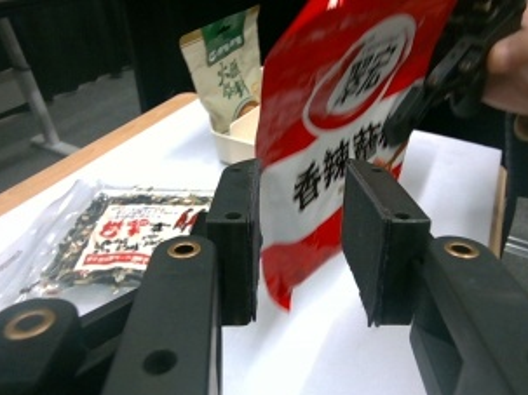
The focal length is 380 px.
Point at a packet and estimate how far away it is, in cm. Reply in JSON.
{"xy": [220, 49], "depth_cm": 46.4}
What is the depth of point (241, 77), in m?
0.516
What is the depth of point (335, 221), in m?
0.266
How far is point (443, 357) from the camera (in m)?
0.076
